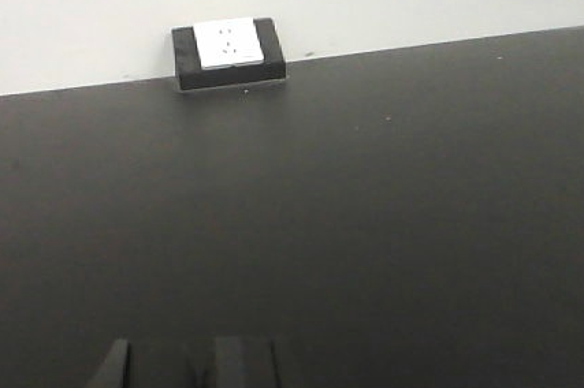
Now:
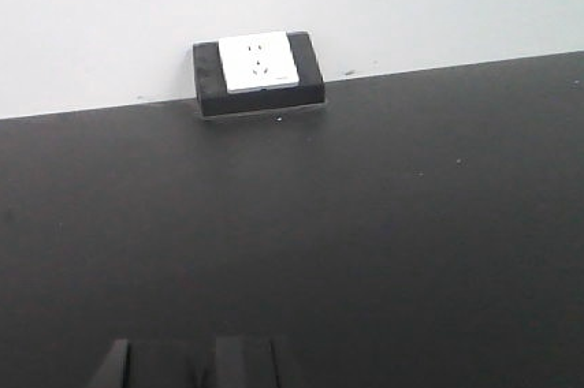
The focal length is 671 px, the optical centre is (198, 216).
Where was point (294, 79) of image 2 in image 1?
[259, 58]
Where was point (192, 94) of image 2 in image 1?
[171, 73]
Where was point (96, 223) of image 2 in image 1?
[90, 169]
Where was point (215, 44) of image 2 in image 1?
[191, 28]
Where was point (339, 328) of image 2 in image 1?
[278, 231]
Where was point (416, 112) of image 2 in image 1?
[361, 84]
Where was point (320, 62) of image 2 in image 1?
[282, 43]
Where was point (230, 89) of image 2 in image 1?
[204, 66]
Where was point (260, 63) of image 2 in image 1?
[230, 44]
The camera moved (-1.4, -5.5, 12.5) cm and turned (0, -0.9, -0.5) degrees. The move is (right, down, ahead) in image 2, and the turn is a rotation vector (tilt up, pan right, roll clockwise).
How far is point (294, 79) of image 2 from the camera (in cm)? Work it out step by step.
Match in image 1: (259, 58)
Lens distortion: small
Without the rotation = (259, 58) rotated by (0, 0.9, 0.5) degrees = (271, 58)
Disparity in x = 271 - 294 = -23 px
Pixels from centre = 271 - 198 = 73 px
Depth = (focal length × move right - pixels from centre × move ahead) / disparity = (671 × (-1.4) - 73 × 12.5) / (-23) = (-939.4 - 912.5) / (-23) = -1851.9 / (-23) = 80.5 cm
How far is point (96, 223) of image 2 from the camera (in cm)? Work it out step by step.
Match in image 1: (90, 169)
Lens distortion: small
Without the rotation = (90, 169) rotated by (0, 0.9, 0.5) degrees = (101, 168)
Disparity in y = 168 - 223 = -55 px
Pixels from centre = 168 - 216 = -48 px
Depth = (focal length × move down - pixels from centre × move ahead) / disparity = (671 × (-5.5) - (-48) × 12.5) / (-55) = (-3690.5 - (-600)) / (-55) = -3090.5 / (-55) = 56.2 cm
